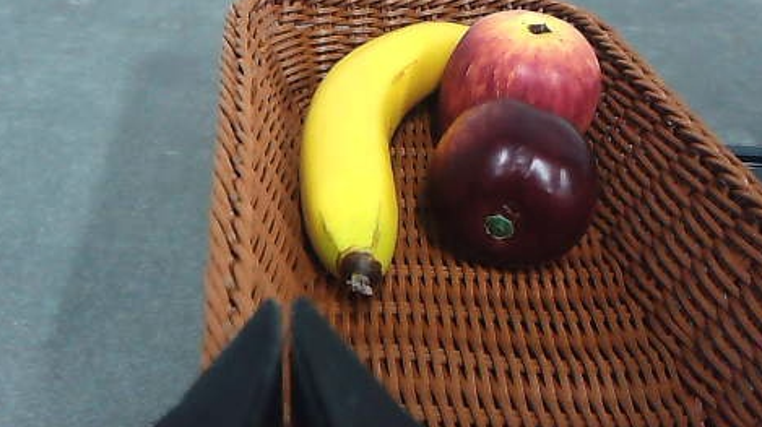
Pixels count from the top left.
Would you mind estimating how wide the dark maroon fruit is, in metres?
0.061m.
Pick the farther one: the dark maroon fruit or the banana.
The banana.
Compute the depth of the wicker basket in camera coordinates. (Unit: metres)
0.253m.
